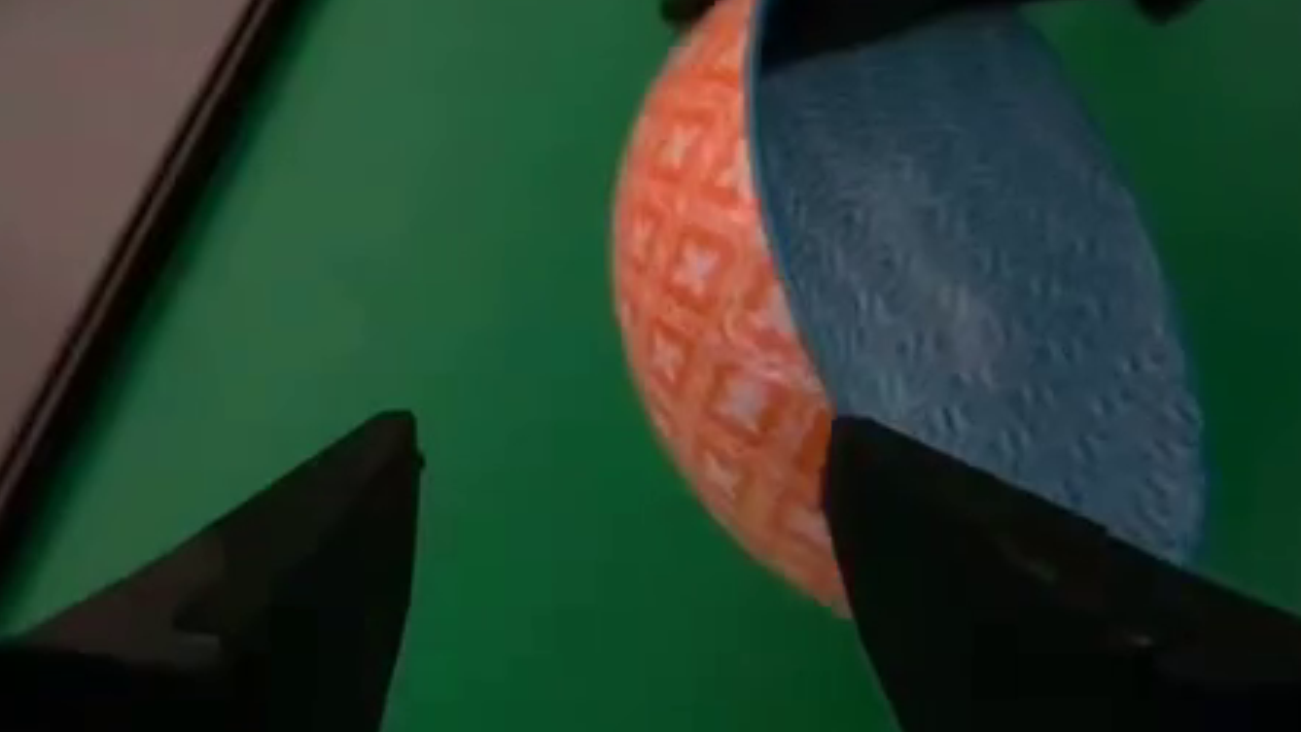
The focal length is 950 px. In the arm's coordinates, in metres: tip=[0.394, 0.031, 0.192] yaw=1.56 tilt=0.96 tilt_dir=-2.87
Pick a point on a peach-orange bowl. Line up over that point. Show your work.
Peach-orange bowl: at (713, 336)
Where the gripper would land: (847, 705)
Error right in the picture ≈ 0.008 m, ignoring height (the point only appears left of the landing spot because of the viewpoint)
Error up in the picture ≈ 0.021 m
Picture right, in the arm's axes = (cos(yaw), sin(yaw)) = (cos(1.56), sin(1.56)) = (0.011, 1.000)
Picture up, in the arm's axes = (-sin(yaw), cos(yaw)) = (-1.000, 0.011)
Move = error right × picture right + error up × picture up = 0.008 × (0.011, 1.000) + 0.021 × (-1.000, 0.011) = (-0.021, 0.008) m
New position = tip + move = (0.394, 0.031) + (-0.021, 0.008) = (0.373, 0.039) m
Distance to move = √((-0.021)² + 0.008²) = 0.022 m
Lined up before the move (within 0.02 m)? 0.022 ≥ 0.02, so no
